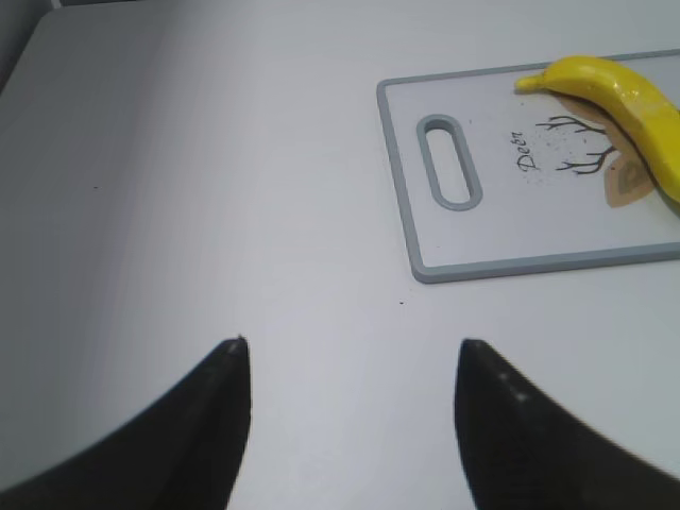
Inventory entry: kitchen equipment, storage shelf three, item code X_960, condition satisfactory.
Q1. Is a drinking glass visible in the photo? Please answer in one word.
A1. No

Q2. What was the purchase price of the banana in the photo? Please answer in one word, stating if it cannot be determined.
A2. Indeterminable

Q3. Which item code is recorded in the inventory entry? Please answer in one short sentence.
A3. The recorded item code is X_960.

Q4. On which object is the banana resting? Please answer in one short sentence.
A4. The banana is resting on a white cutting board with a grey border.

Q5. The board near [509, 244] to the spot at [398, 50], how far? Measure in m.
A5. Roughly 0.265m.

